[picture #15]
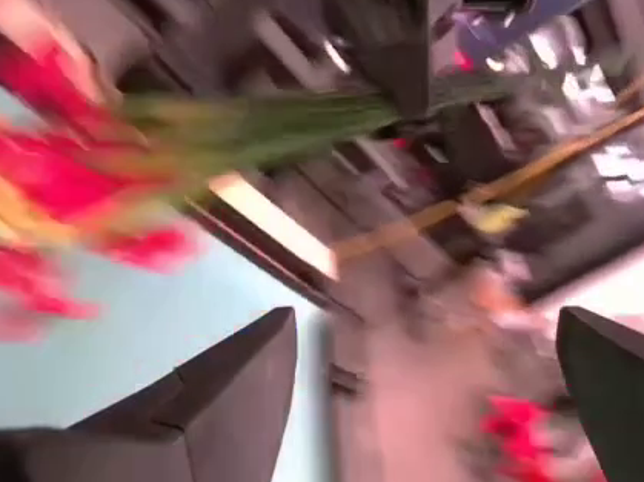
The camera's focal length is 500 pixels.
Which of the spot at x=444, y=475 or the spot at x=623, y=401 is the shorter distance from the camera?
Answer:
The nearer one is the spot at x=623, y=401.
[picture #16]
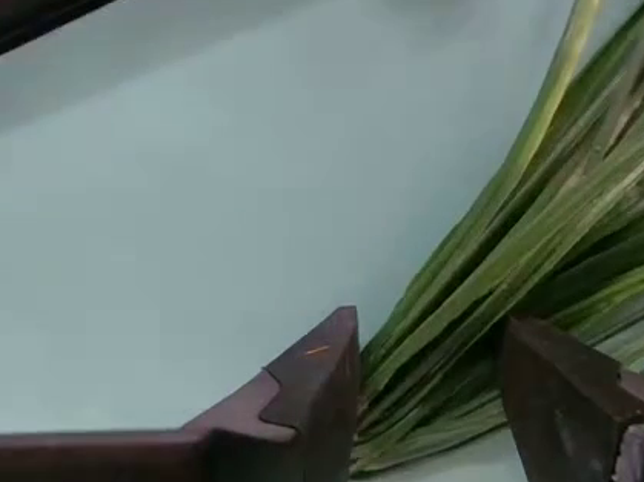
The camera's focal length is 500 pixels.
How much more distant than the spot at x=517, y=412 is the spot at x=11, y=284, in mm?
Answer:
Close to 60mm.
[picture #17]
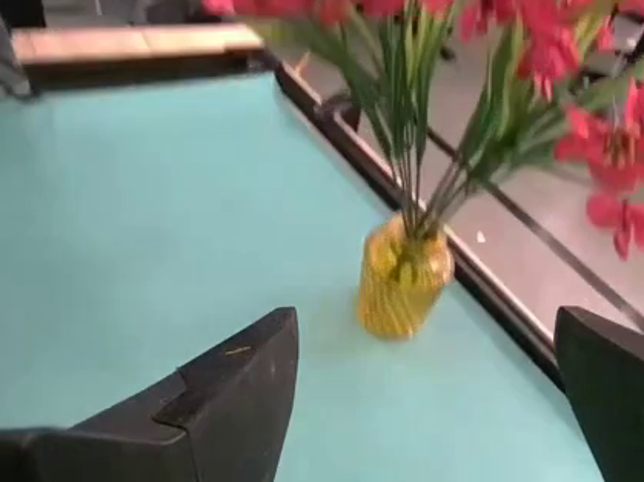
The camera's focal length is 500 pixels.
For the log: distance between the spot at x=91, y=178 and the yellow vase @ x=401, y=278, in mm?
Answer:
319mm
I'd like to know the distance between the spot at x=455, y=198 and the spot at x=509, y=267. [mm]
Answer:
roughly 1612mm
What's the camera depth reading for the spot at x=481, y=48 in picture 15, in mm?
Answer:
Around 910mm.
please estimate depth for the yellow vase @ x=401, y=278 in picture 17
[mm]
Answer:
The camera is 371mm from the yellow vase @ x=401, y=278 in picture 17.
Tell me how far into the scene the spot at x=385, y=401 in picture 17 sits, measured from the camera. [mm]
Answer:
Roughly 376mm.
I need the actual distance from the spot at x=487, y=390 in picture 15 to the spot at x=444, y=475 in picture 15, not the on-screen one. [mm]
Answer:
About 1502mm apart.
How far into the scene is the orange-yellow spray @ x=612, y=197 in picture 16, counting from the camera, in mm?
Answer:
The orange-yellow spray @ x=612, y=197 in picture 16 sits about 93mm away.
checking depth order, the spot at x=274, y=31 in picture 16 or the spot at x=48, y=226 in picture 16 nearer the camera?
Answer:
The spot at x=274, y=31 in picture 16 is closer to the camera.
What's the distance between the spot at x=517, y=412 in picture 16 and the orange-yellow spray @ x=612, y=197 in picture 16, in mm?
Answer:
It comes to 46mm.
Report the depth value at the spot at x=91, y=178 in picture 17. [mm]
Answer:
Its depth is about 505mm.
